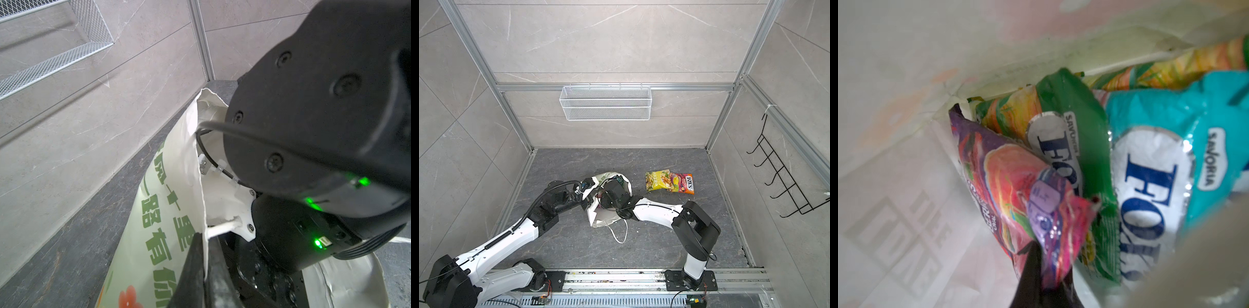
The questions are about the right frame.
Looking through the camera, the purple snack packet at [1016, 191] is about 8 cm away.
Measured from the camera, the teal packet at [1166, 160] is 7 cm away.
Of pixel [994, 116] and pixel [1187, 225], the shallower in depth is pixel [1187, 225].
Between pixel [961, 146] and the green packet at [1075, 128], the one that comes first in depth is the green packet at [1075, 128].
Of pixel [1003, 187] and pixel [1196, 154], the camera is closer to pixel [1196, 154].
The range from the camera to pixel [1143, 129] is 7 cm.
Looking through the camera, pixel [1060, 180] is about 7 cm away.
